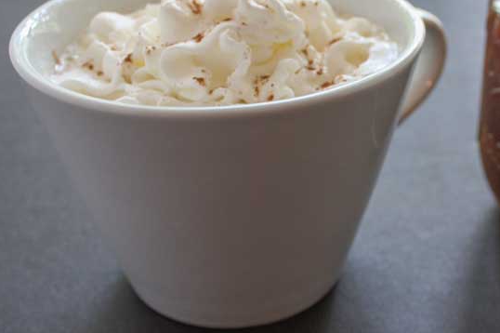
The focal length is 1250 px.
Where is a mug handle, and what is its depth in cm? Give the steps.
Location: (426, 65)
Edge pixels: (401, 123), (439, 19)
Apparent span = √((439 − 401)² + (123 − 19)²) = 111 px
Actual span ≈ 3.6 cm
Depth = focal length × actual span / apparent span = 1250 × 3.6 / 111 = 40.5 cm
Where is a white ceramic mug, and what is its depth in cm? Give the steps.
Location: (230, 164)
Edge pixels: (62, 156), (382, 156)
Apparent span = 382 − 62 = 320 px
Actual span ≈ 9.0 cm
Depth = focal length × actual span / apparent span = 1250 × 9.0 / 320 = 35.2 cm
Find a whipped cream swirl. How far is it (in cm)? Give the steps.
Location: (225, 45)
Edge pixels: (58, 59), (384, 33)
Apparent span = √((384 − 58)² + (59 − 33)²) = 327 px
Actual span ≈ 9.4 cm
Depth = focal length × actual span / apparent span = 1250 × 9.4 / 327 = 35.9 cm
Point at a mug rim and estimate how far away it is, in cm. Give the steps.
Location: (206, 112)
Edge pixels: (11, 59), (421, 45)
Apparent span = √((421 − 11)² + (59 − 45)²) = 410 px
Actual span ≈ 11.0 cm
Depth = focal length × actual span / apparent span = 1250 × 11.0 / 410 = 33.5 cm
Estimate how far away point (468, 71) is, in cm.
52.7
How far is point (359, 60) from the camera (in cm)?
37.7
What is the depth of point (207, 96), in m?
0.345
